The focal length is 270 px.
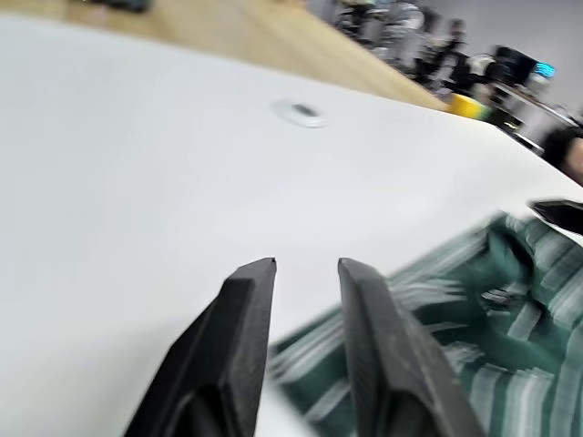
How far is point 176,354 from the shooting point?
0.062m

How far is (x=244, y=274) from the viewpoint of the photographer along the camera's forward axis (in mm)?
77

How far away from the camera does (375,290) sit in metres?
0.071

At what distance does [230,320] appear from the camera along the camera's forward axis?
0.212ft

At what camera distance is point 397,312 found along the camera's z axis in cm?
6.6

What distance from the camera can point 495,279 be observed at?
229 mm

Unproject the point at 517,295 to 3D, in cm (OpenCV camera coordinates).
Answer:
(17.9, 4.7, 22.3)

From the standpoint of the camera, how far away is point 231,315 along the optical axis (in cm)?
6.5

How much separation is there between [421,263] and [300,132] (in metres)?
0.169

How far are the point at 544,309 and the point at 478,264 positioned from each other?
0.193ft

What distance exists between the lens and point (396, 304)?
0.222 feet

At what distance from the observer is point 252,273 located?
0.078 m

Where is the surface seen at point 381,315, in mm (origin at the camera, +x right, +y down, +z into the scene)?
(20, 18, 64)

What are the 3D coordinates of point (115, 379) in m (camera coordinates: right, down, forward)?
(-0.069, 0.054, 0.104)
